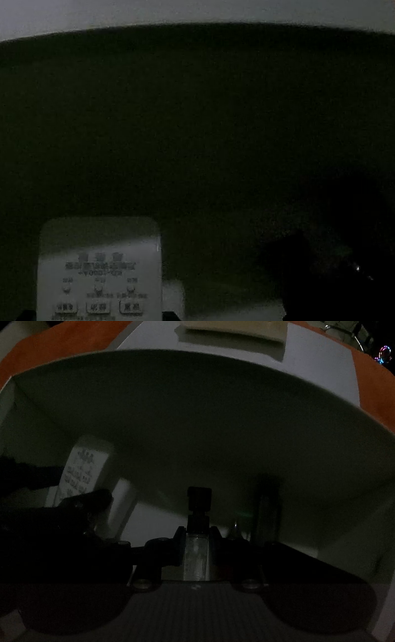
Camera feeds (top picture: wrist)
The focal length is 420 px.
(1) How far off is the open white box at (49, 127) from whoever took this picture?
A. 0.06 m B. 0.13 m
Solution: B
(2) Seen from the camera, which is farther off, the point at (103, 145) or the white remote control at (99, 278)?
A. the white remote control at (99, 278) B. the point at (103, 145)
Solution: B
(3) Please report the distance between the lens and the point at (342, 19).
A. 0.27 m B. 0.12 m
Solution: A
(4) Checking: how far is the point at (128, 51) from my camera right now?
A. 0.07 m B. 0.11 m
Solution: B
